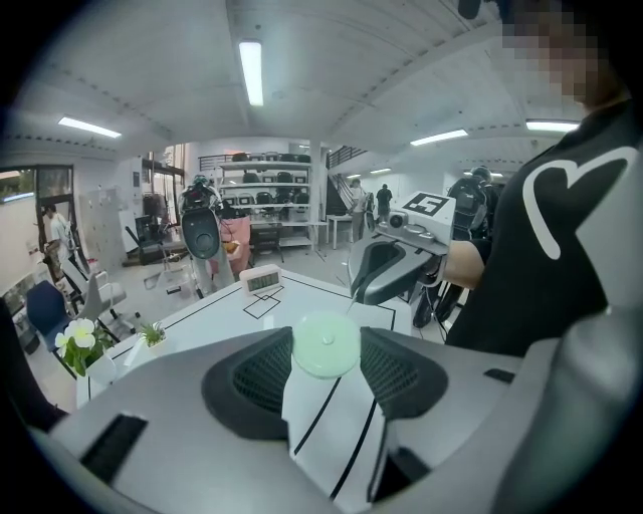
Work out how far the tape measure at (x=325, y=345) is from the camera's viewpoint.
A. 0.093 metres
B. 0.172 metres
A
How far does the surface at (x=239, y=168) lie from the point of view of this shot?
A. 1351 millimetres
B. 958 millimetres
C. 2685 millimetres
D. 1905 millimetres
C
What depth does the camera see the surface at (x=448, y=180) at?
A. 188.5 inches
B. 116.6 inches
B
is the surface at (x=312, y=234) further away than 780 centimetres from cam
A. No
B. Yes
A
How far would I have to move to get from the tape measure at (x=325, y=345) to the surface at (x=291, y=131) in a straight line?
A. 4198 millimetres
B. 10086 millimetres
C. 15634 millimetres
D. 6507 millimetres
A
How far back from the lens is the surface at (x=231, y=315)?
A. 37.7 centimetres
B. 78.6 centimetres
A
